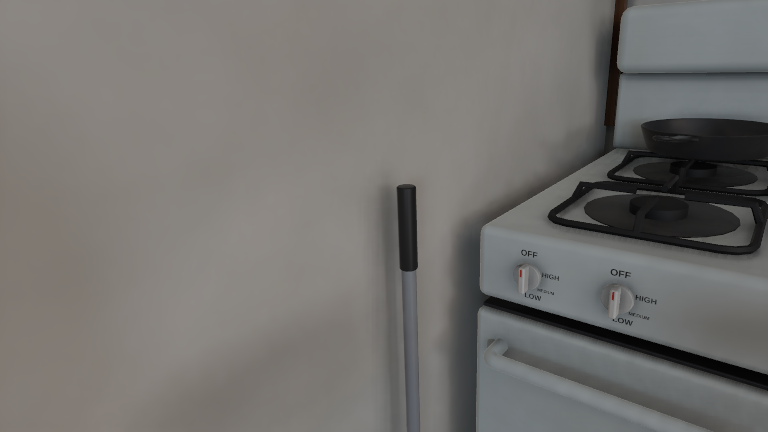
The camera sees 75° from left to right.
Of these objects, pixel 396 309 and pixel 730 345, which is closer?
pixel 730 345

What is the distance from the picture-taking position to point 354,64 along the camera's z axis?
51.8cm

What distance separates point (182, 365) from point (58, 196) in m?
0.17

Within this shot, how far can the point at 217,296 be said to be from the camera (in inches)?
17.05

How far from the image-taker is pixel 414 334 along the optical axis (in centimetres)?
61.2

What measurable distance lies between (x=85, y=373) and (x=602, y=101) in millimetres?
1170

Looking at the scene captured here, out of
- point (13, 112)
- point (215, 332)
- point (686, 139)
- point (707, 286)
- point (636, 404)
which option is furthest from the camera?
point (686, 139)

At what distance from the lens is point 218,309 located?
43.6 cm

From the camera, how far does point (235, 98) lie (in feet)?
1.36

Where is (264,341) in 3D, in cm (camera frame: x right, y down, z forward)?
(-11.5, 12.1, 48.3)

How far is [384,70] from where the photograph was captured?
55.6 centimetres

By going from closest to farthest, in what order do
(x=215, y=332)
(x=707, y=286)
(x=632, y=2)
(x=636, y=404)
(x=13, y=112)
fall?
(x=13, y=112), (x=215, y=332), (x=707, y=286), (x=636, y=404), (x=632, y=2)

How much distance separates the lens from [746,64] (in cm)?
90.8

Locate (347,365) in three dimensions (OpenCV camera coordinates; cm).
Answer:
(-4.3, 17.5, 59.0)

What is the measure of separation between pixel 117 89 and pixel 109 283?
0.14 meters

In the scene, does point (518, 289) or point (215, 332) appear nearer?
point (215, 332)

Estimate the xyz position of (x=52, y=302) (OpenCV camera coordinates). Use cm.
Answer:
(-21.9, 5.7, 33.3)

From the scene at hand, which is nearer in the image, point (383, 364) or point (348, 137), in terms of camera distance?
point (348, 137)

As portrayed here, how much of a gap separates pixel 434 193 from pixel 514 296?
0.575 feet

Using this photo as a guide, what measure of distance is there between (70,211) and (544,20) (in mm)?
789

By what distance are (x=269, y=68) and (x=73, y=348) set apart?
0.864ft

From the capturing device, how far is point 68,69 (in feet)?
1.04

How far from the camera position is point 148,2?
1.145 feet
